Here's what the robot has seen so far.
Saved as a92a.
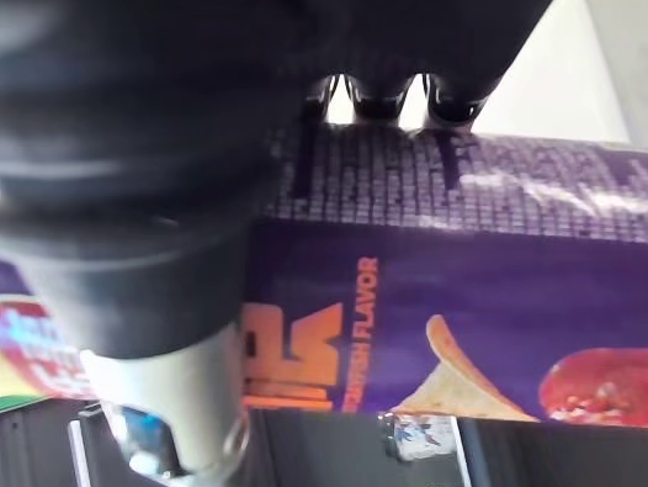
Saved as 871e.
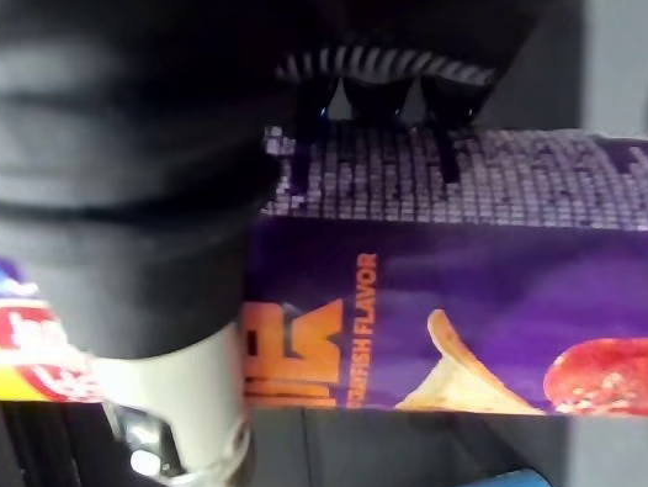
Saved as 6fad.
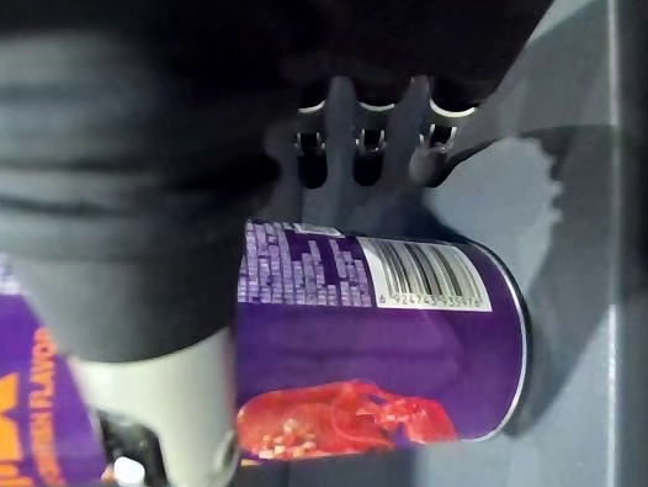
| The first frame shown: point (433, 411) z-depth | 0.09 metres. |
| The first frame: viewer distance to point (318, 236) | 0.07 metres. |
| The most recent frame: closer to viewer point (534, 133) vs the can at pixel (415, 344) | The can at pixel (415, 344). |
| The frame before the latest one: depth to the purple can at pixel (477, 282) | 0.08 metres. |
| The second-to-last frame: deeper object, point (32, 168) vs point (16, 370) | Point (16, 370). |
